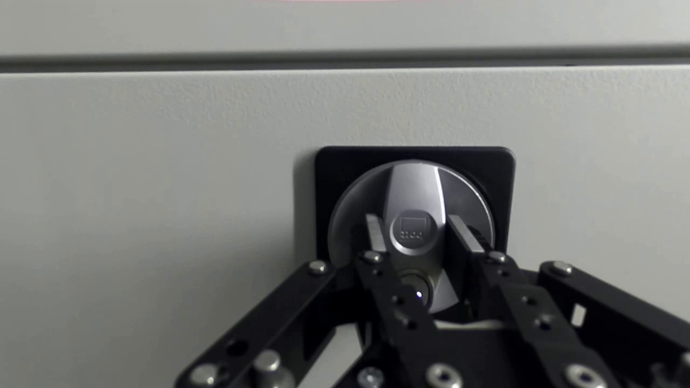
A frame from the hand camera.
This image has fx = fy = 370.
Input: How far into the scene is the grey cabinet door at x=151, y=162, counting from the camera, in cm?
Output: 16.4cm
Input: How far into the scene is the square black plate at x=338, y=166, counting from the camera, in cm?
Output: 15.5cm
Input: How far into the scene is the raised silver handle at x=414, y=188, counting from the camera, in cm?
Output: 15.1cm
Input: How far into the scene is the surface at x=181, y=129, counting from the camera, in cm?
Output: 15.9cm
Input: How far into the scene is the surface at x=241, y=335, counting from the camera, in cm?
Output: 8.9cm
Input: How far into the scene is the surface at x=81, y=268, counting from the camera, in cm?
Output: 17.8cm
